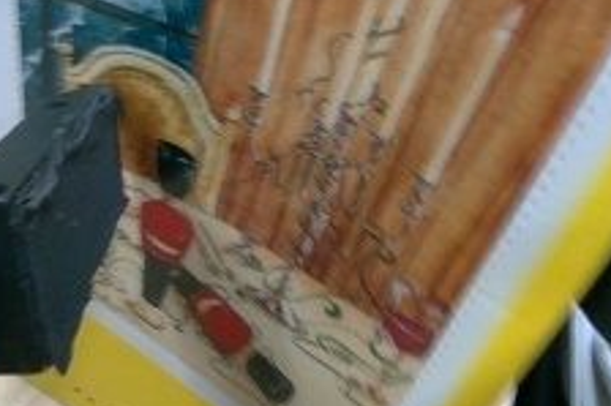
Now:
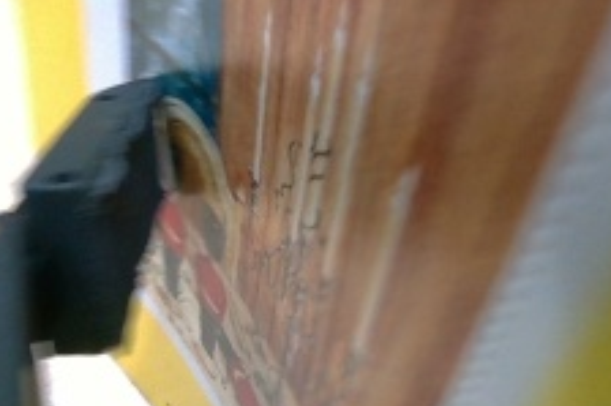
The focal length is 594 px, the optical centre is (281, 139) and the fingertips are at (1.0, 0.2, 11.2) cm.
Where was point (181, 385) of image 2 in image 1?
[109, 364]
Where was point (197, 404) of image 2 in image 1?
[132, 373]
